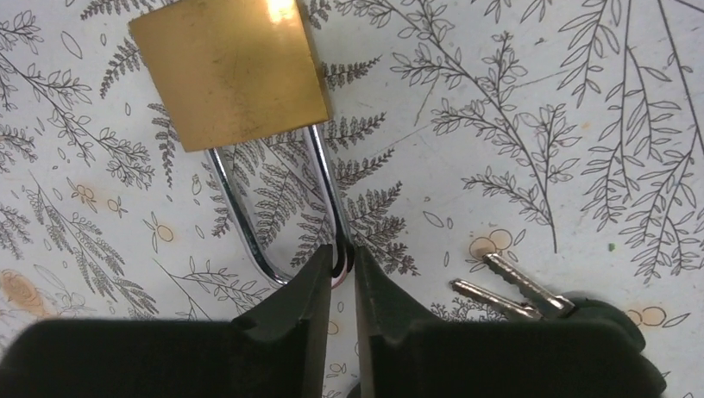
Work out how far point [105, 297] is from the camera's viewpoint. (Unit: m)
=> 0.199 metres
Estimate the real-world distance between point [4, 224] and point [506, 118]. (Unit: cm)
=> 24.7 centimetres
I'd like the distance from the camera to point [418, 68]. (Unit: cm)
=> 11.8 centimetres
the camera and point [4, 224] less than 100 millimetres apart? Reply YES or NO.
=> NO
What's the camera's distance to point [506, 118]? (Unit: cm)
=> 11.9 centimetres
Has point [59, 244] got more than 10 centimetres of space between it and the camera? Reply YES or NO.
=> YES
